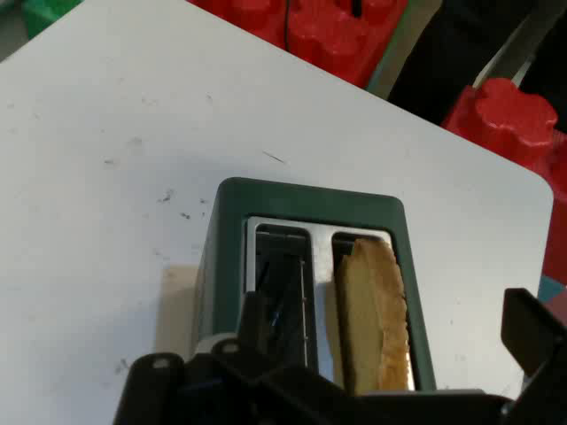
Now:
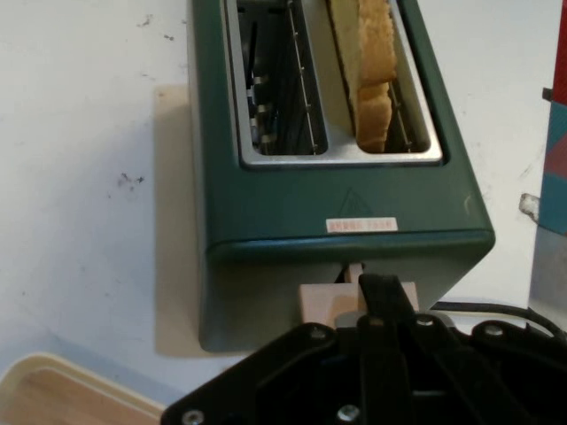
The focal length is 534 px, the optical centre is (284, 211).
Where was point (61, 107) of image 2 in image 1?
[75, 281]
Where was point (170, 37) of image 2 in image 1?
[187, 216]
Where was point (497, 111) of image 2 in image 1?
[481, 322]
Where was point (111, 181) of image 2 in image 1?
[109, 367]
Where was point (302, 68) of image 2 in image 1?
[306, 337]
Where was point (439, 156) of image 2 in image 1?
out of view
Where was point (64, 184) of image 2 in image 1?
[64, 366]
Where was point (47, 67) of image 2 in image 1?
[68, 237]
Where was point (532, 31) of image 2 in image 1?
[519, 241]
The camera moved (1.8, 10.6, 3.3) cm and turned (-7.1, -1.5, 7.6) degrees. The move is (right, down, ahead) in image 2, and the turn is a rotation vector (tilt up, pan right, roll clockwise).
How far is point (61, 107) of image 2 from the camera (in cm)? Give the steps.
Match in image 1: (75, 281)
Lens distortion: small
With the camera's turn undone = (75, 281) rotated by (7.1, 1.5, -7.6) degrees = (100, 240)
Shift in y = 240 − 107 = 133 px
Pixels from centre = 240 − 211 = 29 px
Depth = (focal length × move down − pixels from centre × move ahead) ÷ shift = (534 × 10.6 − 29 × 3.3) ÷ 133 = (5660.4 − 95.7) ÷ 133 = 5564.7 ÷ 133 = 41.8 cm
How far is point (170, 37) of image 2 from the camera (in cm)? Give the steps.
Match in image 1: (187, 216)
Lens distortion: small
With the camera's turn undone = (187, 216) rotated by (7.1, 1.5, -7.6) degrees = (198, 162)
Shift in y = 162 − 37 = 125 px
Pixels from centre = 162 − 211 = -49 px
Depth = (focal length × move down − pixels from centre × move ahead) ÷ shift = (534 × 10.6 − (-49) × 3.3) ÷ 125 = (5660.4 − (-161.7)) ÷ 125 = 5822.1 ÷ 125 = 46.6 cm
